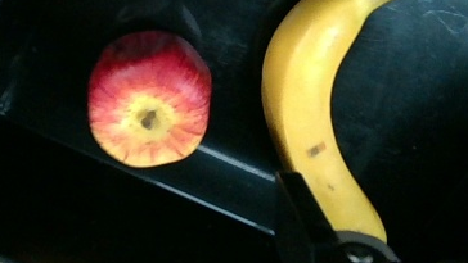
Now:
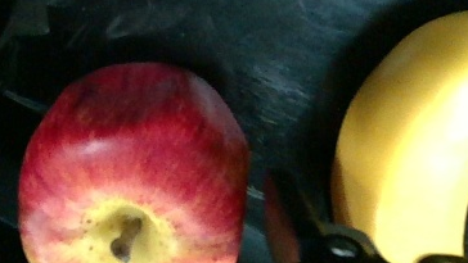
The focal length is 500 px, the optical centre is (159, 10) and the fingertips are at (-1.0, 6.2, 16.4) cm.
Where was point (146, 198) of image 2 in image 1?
[159, 93]
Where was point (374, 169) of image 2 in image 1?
[278, 80]
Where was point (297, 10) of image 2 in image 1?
out of view
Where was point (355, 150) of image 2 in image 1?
[269, 71]
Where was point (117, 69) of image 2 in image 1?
[132, 35]
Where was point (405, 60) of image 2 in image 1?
[292, 18]
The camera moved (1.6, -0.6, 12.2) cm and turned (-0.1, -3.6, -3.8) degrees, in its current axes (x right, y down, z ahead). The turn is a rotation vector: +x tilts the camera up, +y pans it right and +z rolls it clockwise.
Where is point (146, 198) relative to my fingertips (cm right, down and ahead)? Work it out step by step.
In image 1: (159, 93)
Lens distortion: small
Without the rotation = (159, 93) rotated by (0.1, 3.6, 3.8) degrees = (185, 93)
Parallax in y = 93 - 198 = -105 px
Pixels from centre = 93 - 10 = 83 px
Depth = (focal length * move down - pixels from centre * move ahead) / parallax = (500 * (-0.6) - 83 * 12.2) / (-105) = (-300 - 1012.6) / (-105) = -1312.6 / (-105) = 12.5 cm
Right of the camera = (x - centre x) * depth / focal length = (146 - 159) * 12.5 / 500 = -0.3 cm
Down from the camera = (y - centre y) * depth / focal length = (198 - 10) * 12.5 / 500 = 4.7 cm
Offset = (right, down, depth) - fingertips = (-0.3, 4.7, 12.5) - (-1.0, 6.2, 16.4) = (0.7, -1.5, -3.9) cm
Between the fingers? no
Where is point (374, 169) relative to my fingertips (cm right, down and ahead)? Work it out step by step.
In image 1: (278, 80)
Lens distortion: small
Without the rotation = (278, 80) rotated by (0.1, 3.6, 3.8) degrees = (307, 89)
Parallax in y = 89 - 169 = -80 px
Pixels from centre = 89 - 10 = 79 px
Depth = (focal length * move down - pixels from centre * move ahead) / parallax = (500 * (-0.6) - 79 * 12.2) / (-80) = (-300 - 963.8) / (-80) = -1263.8 / (-80) = 15.8 cm
Right of the camera = (x - centre x) * depth / focal length = (374 - 159) * 15.8 / 500 = 6.8 cm
Down from the camera = (y - centre y) * depth / focal length = (169 - 10) * 15.8 / 500 = 5.0 cm
Offset = (right, down, depth) - fingertips = (6.8, 5.0, 15.8) - (-1.0, 6.2, 16.4) = (7.8, -1.2, -0.6) cm
Between the fingers? no
